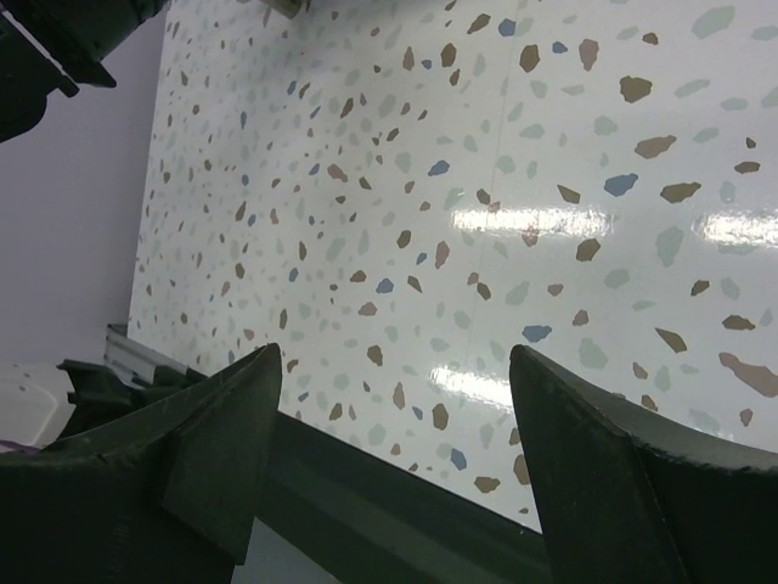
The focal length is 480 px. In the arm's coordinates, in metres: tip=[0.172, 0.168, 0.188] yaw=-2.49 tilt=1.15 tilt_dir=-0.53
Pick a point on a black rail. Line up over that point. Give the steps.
Black rail: at (401, 488)
Where the gripper would land: (592, 357)
Gap right in the picture ~ -0.147 m
Gap up in the picture ~ -0.099 m
Picture right, in the arm's axes = (cos(yaw), sin(yaw)) = (cos(-2.49), sin(-2.49)) = (-0.795, -0.606)
Picture up, in the arm's axes = (-sin(yaw), cos(yaw)) = (0.606, -0.795)
Move = gap right * picture right + gap up * picture up = -0.147 * (-0.795, -0.606) + (-0.099) * (0.606, -0.795) = (0.057, 0.168) m
Target = tip + move = (0.172, 0.168) + (0.057, 0.168) = (0.229, 0.336) m
Distance to move = sqrt(0.057**2 + 0.168**2) = 0.177 m
Lined up already (within 0.02 m)? 0.177 >= 0.02, so no
